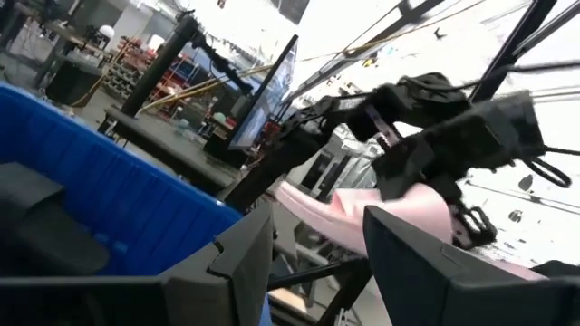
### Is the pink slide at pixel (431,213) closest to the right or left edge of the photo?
right

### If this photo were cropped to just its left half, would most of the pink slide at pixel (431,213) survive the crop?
no

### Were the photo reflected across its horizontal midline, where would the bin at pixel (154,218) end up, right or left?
left

